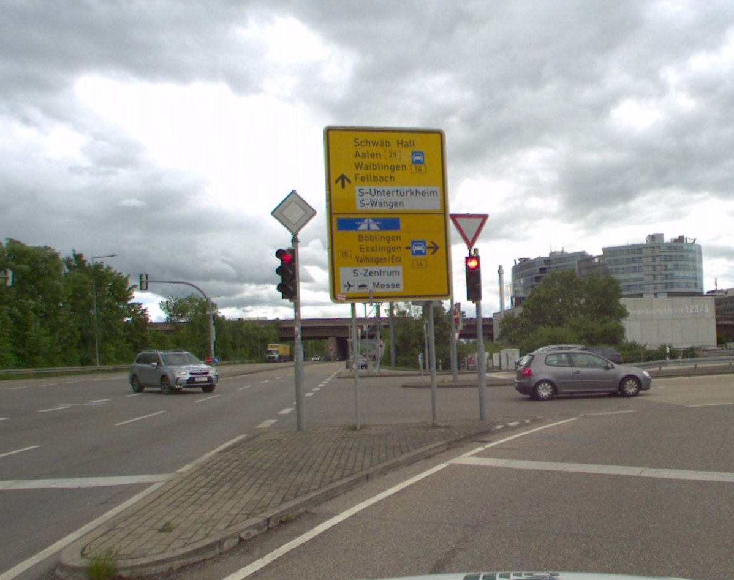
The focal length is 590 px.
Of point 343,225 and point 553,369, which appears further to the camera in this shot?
point 553,369

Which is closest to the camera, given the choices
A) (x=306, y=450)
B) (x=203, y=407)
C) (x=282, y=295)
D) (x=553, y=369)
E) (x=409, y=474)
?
(x=409, y=474)

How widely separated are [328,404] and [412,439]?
943 cm

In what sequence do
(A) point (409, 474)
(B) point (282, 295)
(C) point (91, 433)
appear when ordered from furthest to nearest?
(C) point (91, 433) > (B) point (282, 295) > (A) point (409, 474)

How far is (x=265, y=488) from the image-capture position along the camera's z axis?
6322 millimetres

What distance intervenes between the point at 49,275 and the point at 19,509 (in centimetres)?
5098

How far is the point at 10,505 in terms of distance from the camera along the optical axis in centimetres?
704

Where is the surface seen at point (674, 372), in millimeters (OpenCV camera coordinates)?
(14324, 3669, 25185)

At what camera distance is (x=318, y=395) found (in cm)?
2225

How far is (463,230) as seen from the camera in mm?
12369

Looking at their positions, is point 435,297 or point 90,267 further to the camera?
point 90,267

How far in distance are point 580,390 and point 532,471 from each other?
10330 mm

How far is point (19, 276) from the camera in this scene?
5211 centimetres

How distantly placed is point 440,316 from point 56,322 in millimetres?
31524

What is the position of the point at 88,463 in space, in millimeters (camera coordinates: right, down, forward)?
(-3813, 2467, 9409)

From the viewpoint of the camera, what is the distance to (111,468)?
8.90 m

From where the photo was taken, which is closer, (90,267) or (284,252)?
(284,252)

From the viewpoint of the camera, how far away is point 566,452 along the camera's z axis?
787 cm

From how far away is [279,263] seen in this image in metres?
11.4

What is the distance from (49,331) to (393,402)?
44.9 m

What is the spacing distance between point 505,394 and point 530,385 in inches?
104

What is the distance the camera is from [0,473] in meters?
8.81

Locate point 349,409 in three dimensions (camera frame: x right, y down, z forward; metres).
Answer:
(-0.37, 3.24, 16.67)
